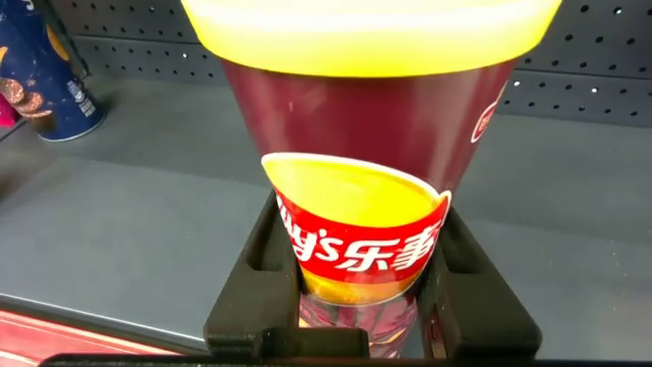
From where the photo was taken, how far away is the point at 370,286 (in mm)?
77

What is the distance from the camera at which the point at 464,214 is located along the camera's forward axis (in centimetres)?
27.5

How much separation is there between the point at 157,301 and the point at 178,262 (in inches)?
1.19

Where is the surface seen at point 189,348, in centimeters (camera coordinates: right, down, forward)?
(-8.7, 10.3, 21.3)

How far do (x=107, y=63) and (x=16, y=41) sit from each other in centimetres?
15.4

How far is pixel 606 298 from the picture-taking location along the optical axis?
0.227m

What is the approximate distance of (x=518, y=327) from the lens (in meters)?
0.068

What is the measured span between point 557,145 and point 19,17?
49.4cm

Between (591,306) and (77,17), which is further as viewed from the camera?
(77,17)

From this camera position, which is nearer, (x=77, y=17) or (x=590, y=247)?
(x=590, y=247)

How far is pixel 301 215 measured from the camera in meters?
0.065

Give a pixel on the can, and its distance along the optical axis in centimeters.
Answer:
(356, 133), 4.7 centimeters

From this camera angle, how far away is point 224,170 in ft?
1.023

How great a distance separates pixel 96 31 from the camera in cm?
40.3

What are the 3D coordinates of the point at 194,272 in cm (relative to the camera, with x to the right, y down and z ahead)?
(-9.4, 6.2, 23.6)

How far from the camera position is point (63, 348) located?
8.36 inches

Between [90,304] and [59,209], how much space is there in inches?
4.30

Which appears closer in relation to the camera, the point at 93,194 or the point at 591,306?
the point at 591,306
